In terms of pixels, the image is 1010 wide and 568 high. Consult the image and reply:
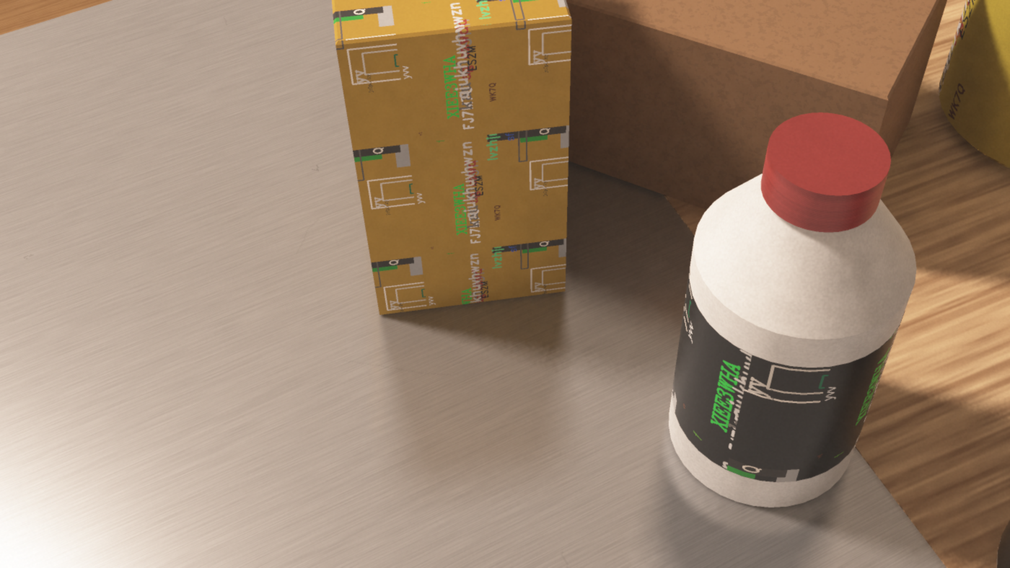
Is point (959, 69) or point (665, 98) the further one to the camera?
point (959, 69)

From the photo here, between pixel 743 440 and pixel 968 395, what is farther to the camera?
pixel 968 395

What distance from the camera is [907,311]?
1.379 ft

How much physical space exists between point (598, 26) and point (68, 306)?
0.214 m

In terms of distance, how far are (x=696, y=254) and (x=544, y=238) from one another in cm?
9.0

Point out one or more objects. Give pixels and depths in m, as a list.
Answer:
- box [459,145]: 0.369 m

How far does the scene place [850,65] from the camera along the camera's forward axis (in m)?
0.390

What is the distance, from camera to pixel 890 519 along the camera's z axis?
368 mm

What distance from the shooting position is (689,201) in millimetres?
455

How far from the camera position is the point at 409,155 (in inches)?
14.53

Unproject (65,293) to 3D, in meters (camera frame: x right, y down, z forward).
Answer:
(-0.160, 0.003, 0.436)

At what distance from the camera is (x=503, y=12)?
34.0 cm

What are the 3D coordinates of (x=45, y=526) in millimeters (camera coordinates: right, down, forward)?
(-143, 76, 373)

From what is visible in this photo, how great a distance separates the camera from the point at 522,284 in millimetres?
423

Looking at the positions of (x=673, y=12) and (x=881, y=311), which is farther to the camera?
(x=673, y=12)

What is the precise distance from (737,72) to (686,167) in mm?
52

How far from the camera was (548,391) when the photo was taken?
15.84 inches

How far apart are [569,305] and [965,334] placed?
137 millimetres
